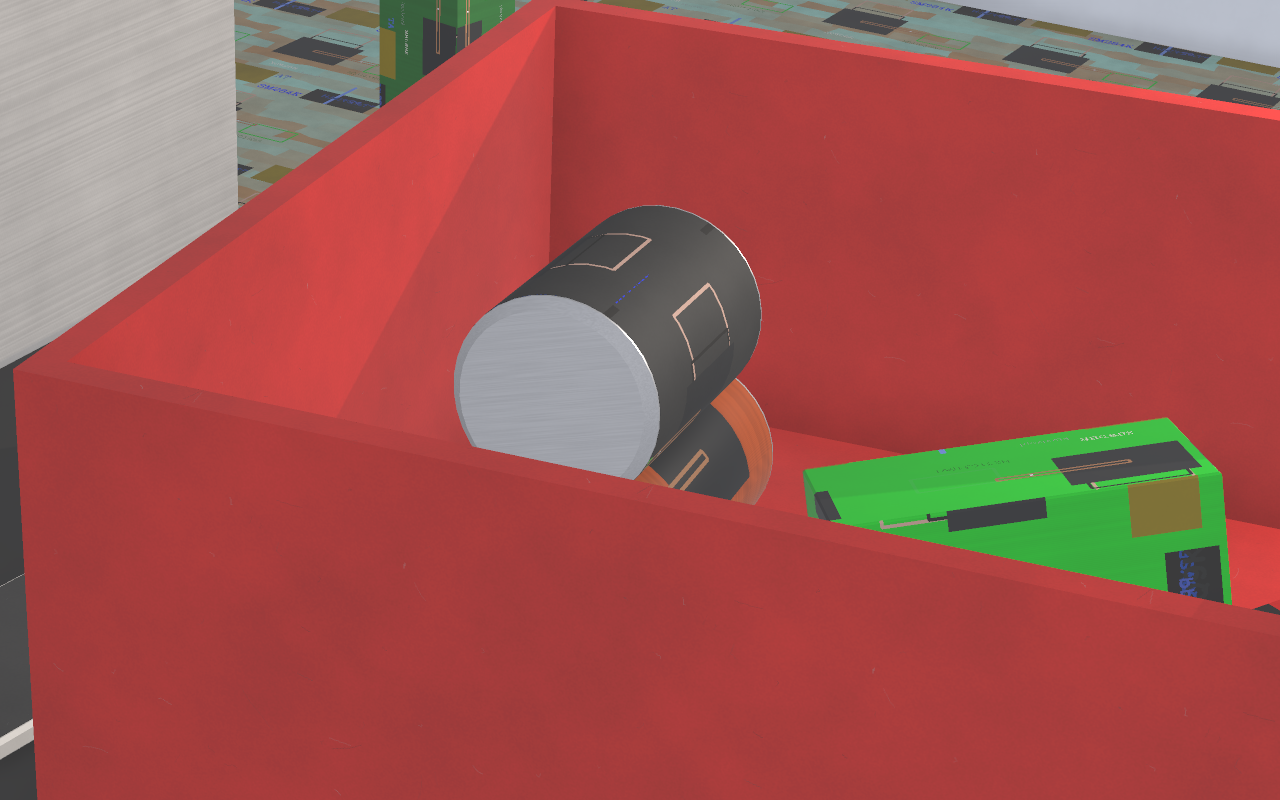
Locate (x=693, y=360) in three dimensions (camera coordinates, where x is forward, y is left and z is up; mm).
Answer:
(1032, -18, 13)

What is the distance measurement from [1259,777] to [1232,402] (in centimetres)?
40.3

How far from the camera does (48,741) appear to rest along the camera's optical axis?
958mm

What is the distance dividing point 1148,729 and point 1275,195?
391 mm

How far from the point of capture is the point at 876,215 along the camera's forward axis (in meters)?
1.215

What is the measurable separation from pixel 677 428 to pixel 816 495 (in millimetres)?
59

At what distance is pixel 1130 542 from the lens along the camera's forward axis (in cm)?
103.0

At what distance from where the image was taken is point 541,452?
3.352ft

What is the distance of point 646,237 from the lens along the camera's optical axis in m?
1.061

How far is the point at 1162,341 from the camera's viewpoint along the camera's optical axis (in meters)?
1.191

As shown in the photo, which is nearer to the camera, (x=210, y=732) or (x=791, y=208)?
(x=210, y=732)

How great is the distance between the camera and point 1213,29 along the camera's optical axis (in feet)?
15.229

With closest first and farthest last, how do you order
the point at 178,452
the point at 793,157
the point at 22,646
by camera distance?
the point at 178,452
the point at 22,646
the point at 793,157

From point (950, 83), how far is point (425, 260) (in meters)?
0.214

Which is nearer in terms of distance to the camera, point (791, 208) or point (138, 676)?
point (138, 676)

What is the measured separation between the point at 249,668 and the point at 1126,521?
0.304 m

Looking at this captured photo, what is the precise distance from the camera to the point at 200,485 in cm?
89.6

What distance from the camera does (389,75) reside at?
1.355 m

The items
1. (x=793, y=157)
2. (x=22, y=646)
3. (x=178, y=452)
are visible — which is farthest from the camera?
(x=793, y=157)

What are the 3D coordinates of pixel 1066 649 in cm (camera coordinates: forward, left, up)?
(81.2, -11.3, -6.6)

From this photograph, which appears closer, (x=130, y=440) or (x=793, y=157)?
(x=130, y=440)

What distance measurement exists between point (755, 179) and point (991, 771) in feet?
1.440

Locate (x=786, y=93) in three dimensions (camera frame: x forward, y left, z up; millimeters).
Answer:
(1208, -58, 121)
